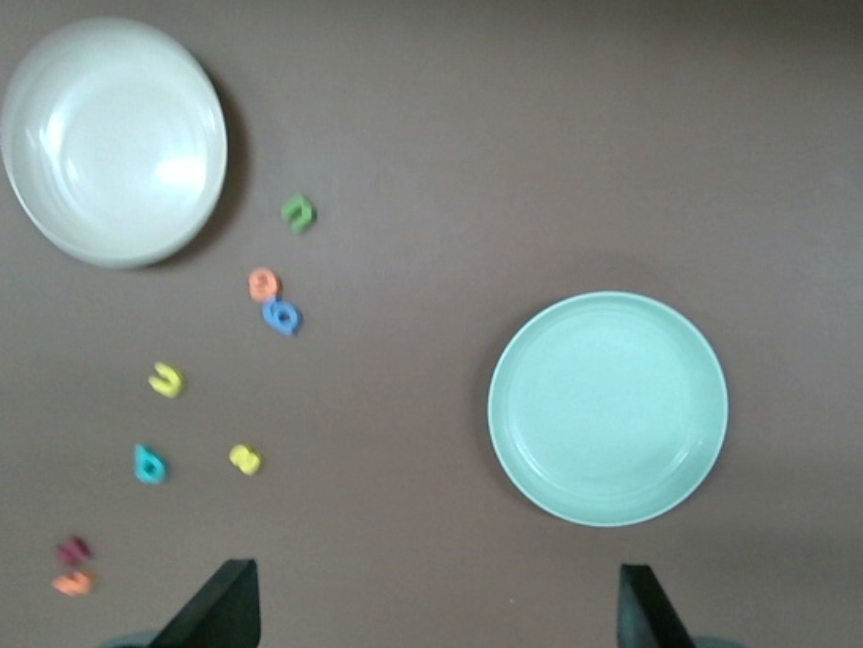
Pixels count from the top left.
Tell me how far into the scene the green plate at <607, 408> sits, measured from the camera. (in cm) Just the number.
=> 53.1
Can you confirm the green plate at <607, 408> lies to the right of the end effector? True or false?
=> true
